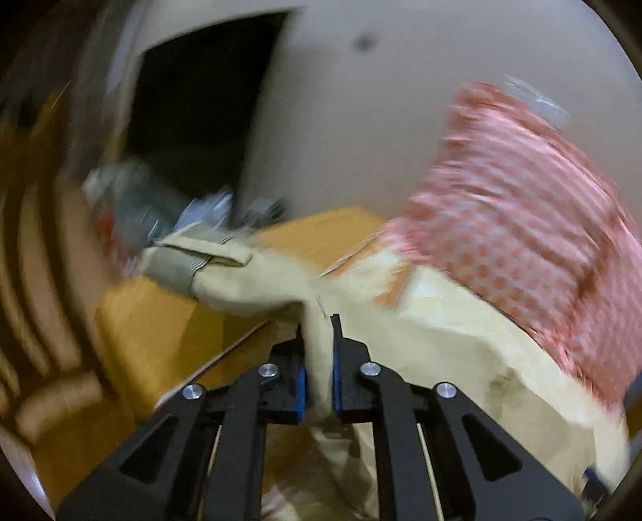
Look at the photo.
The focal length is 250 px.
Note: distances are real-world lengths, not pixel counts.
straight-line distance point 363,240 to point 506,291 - 31.3 cm
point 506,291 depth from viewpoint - 38.2 cm
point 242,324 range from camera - 19.6 cm
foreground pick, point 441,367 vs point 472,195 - Point 441,367
